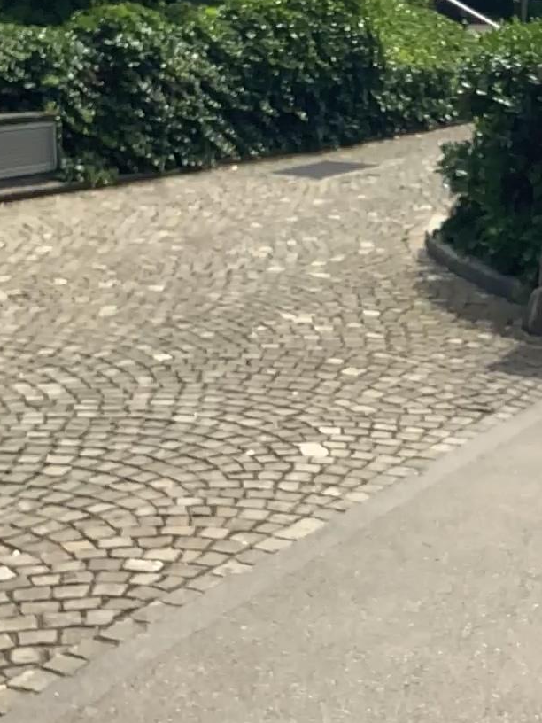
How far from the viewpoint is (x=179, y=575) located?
382cm

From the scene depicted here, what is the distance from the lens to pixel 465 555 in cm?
398

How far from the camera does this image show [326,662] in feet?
10.8

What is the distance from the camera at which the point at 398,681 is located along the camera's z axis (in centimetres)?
320

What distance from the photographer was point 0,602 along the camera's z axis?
3.63m

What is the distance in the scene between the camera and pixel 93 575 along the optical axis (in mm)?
3798
